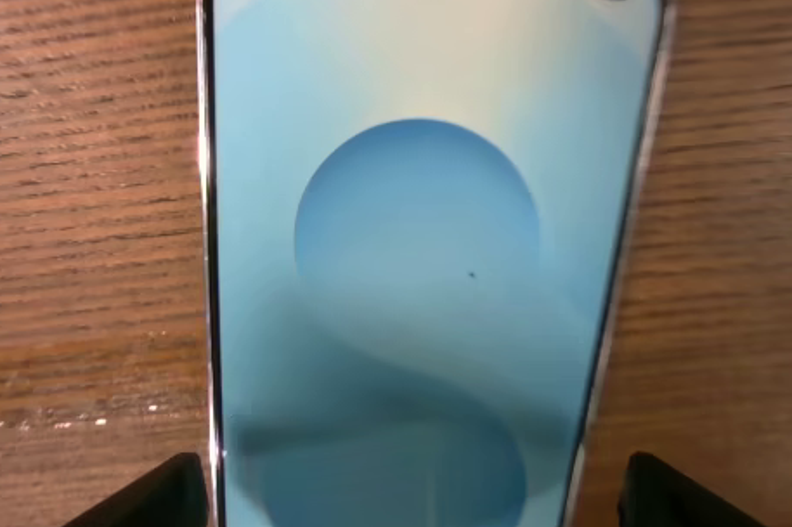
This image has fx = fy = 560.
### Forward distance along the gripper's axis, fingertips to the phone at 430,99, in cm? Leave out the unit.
2.3

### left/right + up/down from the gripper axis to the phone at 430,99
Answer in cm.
0.3 to the right, 5.9 up

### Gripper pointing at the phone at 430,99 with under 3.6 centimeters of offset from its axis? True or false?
False.

